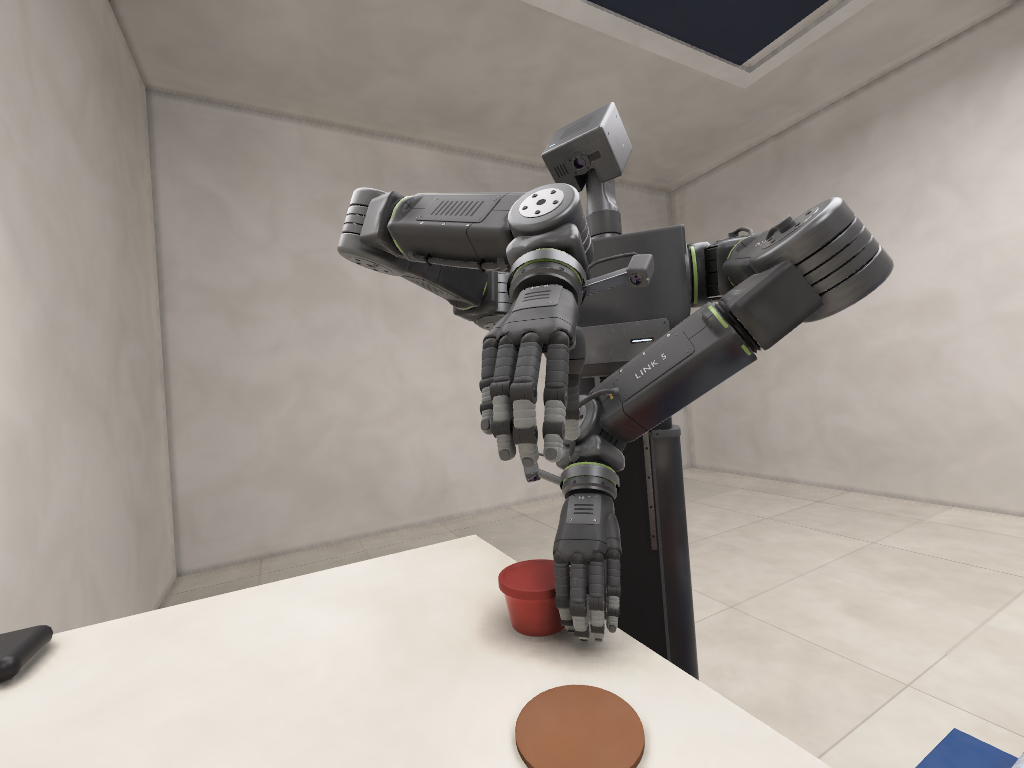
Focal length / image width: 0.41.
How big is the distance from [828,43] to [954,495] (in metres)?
3.016

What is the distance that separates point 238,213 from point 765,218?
417.8 centimetres

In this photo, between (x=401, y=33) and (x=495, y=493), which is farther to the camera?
(x=495, y=493)

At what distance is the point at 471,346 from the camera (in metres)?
3.653

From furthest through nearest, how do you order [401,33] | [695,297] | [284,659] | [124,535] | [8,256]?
[401,33], [124,535], [8,256], [695,297], [284,659]

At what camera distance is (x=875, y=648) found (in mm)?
1532

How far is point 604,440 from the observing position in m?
0.499

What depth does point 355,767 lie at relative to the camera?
0.298 m

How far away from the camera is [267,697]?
1.235 ft

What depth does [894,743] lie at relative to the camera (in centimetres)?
114.5

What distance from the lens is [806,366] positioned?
3.682 meters

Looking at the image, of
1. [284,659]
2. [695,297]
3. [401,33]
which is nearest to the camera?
[284,659]

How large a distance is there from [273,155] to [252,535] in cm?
255.7

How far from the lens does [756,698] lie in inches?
52.71

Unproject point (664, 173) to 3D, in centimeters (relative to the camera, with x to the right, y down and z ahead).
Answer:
(150.3, -207.5, 436.4)

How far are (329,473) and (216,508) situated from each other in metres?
0.681

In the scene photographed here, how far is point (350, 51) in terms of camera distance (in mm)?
2554

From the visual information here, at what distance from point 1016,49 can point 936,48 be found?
419mm

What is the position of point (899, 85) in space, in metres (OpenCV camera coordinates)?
(2.661, -2.050, 3.040)

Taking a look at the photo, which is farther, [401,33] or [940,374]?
[940,374]

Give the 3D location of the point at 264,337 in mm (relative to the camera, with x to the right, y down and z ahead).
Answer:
(-1655, -311, 2960)

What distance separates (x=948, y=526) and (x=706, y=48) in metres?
3.197

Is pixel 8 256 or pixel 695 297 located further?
pixel 8 256
